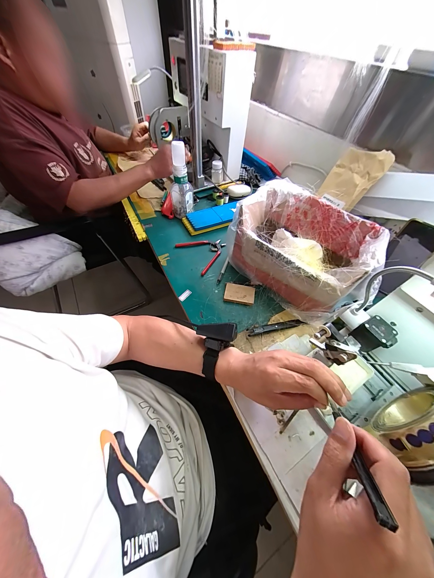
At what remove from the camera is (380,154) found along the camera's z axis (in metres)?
0.49

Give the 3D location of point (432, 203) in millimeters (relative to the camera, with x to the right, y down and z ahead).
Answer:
(483, -192, 437)

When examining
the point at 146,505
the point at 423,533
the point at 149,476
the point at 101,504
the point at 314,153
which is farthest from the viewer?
the point at 314,153

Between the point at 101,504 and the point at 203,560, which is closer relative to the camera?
the point at 101,504

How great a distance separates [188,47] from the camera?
492 millimetres

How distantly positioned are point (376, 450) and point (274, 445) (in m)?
0.19

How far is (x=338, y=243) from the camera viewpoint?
446 millimetres

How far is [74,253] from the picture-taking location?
73.4cm

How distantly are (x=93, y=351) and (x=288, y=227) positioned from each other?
0.48m

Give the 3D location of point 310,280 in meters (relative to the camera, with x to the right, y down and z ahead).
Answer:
(0.188, -0.017, 0.391)

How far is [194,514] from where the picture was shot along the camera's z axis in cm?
32.9

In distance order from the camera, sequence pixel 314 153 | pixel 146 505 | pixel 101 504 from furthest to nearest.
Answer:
pixel 314 153, pixel 146 505, pixel 101 504

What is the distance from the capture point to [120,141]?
81.4cm

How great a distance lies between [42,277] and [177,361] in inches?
24.14

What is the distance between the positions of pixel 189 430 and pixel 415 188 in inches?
29.62

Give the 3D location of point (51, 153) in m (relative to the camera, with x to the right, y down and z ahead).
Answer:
(-0.449, -0.369, 0.530)

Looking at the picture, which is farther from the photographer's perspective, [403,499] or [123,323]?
[123,323]

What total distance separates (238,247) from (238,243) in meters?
0.01

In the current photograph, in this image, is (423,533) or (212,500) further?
(212,500)

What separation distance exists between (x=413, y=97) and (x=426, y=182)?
583 mm

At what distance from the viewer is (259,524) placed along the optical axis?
459 millimetres

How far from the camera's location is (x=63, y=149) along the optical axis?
0.57 metres

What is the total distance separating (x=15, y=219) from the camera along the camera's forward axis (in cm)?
59.9
